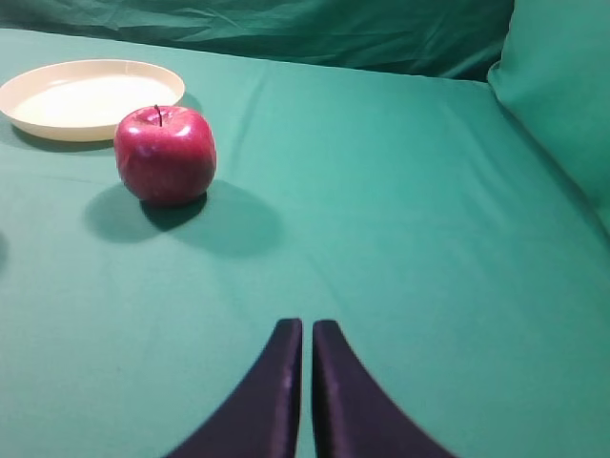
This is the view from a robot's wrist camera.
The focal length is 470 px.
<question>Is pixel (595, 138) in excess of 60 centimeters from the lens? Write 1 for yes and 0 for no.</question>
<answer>0</answer>
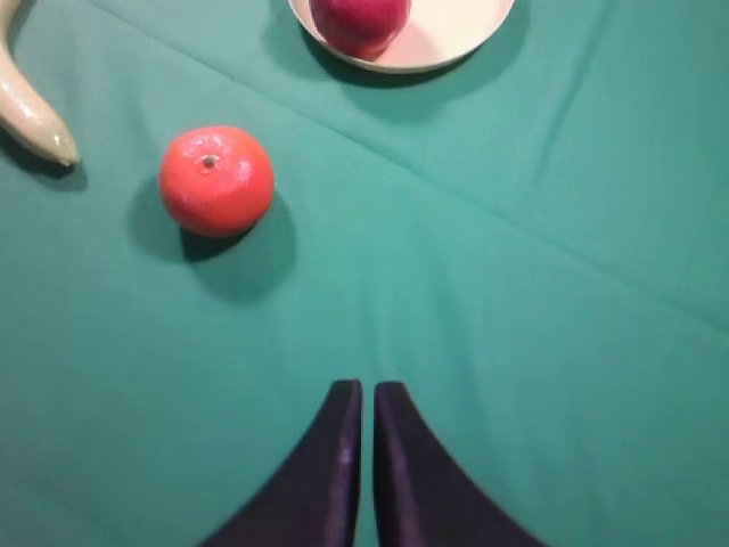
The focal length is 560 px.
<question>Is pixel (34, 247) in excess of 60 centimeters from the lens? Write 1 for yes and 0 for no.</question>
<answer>0</answer>
